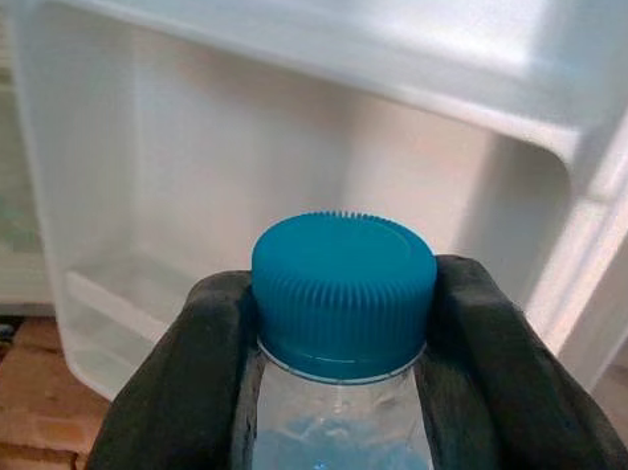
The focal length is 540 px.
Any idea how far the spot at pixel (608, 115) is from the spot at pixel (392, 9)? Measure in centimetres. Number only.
11.8
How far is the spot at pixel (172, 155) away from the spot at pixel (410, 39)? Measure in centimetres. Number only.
20.5
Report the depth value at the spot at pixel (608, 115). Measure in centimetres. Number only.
19.2
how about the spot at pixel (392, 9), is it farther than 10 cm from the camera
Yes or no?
yes
